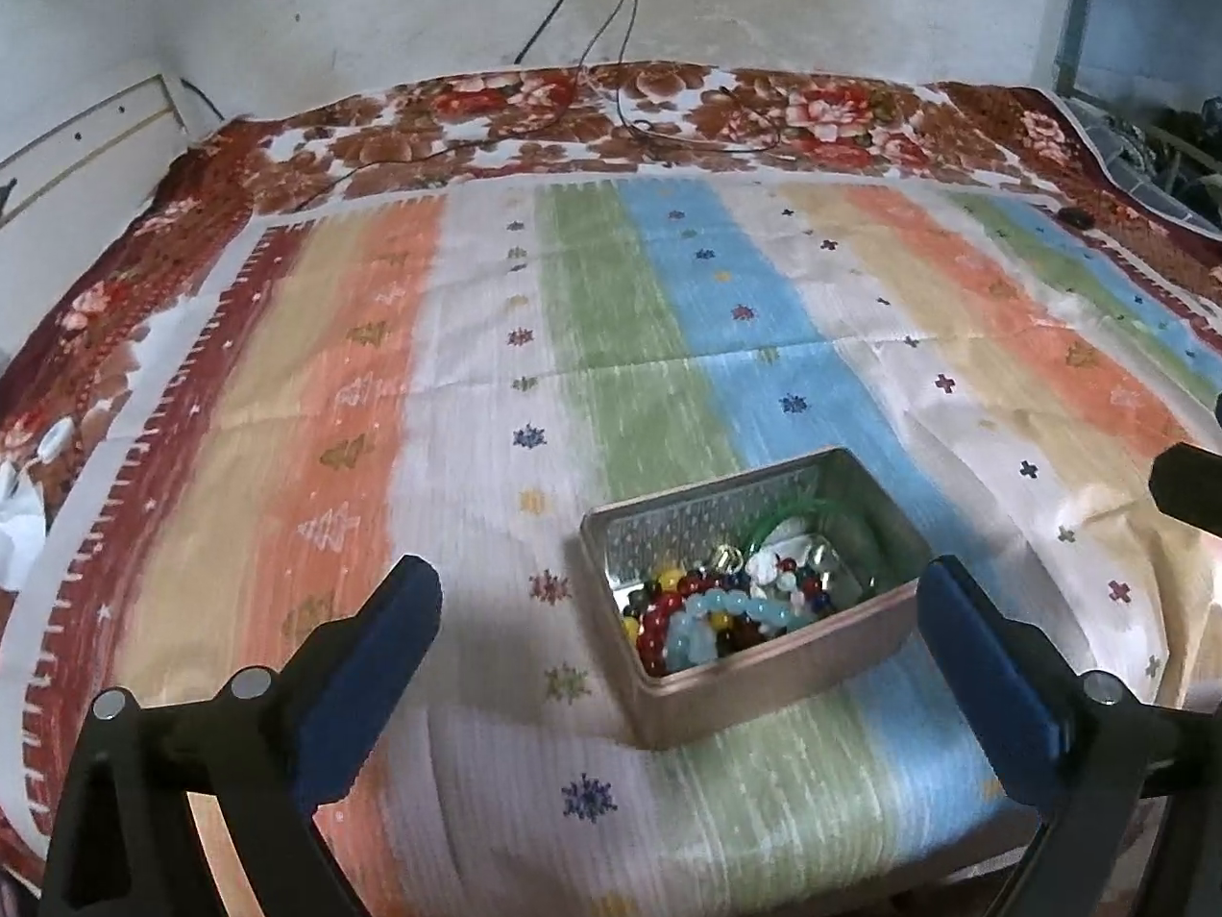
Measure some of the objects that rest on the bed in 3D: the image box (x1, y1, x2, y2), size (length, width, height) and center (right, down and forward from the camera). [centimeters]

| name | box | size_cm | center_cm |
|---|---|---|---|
| metal rectangular tray | [577, 448, 932, 749] | [15.3, 10.5, 6.4] | [6.6, 6.4, 26.4] |

